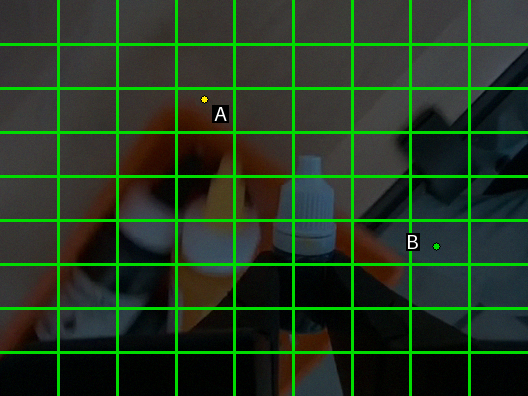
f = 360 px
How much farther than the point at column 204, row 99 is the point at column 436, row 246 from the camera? 48.1 cm
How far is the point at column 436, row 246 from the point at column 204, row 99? 60.1 cm
